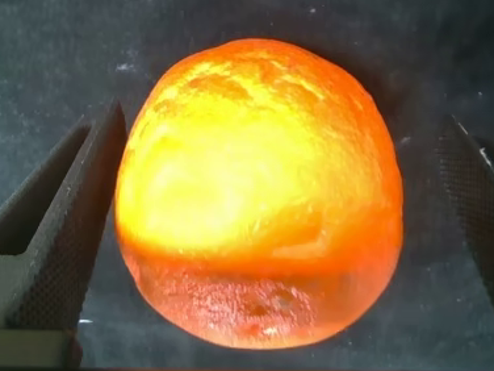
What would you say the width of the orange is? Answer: 6.2cm
